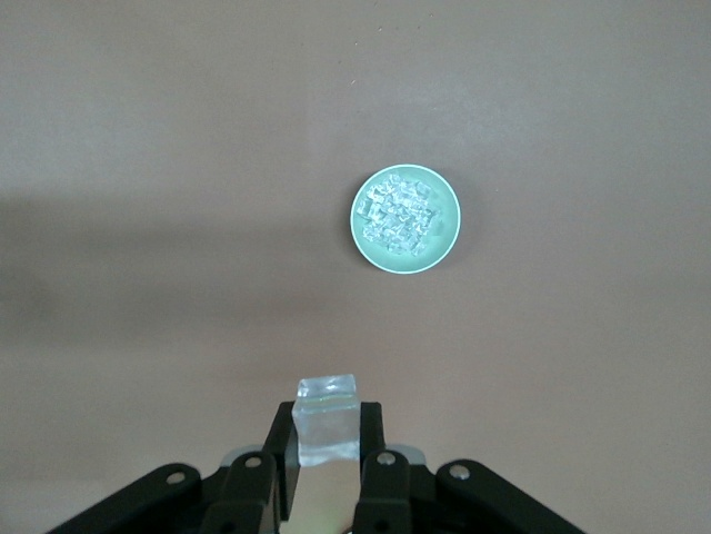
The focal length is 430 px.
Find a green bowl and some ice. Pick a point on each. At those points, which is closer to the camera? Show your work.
Green bowl: pixel (440, 238), depth ≈ 55.1 cm
Ice: pixel (327, 406), depth ≈ 14.3 cm
Depths: 14.3 < 55.1
Closer to the camera: ice
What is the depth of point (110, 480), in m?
0.687
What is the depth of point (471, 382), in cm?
63.2
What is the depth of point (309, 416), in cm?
14.0
